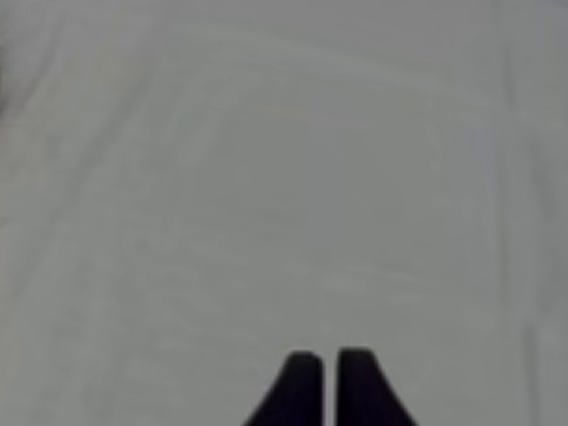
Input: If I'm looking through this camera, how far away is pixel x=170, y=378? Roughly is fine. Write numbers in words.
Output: Thirty centimetres.
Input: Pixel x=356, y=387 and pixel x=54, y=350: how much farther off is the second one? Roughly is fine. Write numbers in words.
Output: Twenty centimetres.
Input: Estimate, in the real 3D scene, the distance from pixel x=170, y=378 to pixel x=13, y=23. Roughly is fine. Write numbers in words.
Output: Twenty-nine centimetres.
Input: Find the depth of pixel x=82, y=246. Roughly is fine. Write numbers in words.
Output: Thirty-four centimetres.
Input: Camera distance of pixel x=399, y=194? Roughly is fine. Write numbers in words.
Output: Thirty-nine centimetres.
